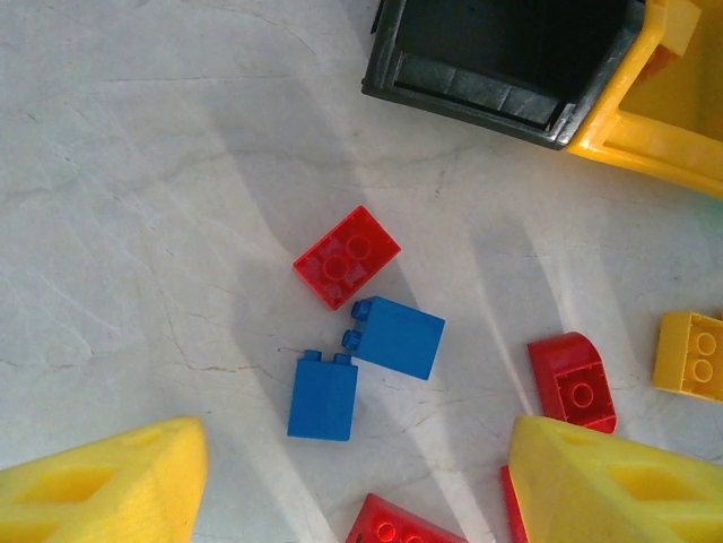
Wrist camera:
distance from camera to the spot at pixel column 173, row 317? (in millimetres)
about 230 millimetres
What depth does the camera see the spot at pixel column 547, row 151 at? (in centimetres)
about 28.0 centimetres
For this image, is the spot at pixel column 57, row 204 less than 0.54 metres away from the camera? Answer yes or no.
yes
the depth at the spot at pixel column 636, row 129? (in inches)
about 9.5 inches
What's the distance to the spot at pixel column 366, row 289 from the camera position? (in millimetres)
about 250 millimetres
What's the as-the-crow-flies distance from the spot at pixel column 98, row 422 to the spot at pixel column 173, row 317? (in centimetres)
about 6.2 centimetres
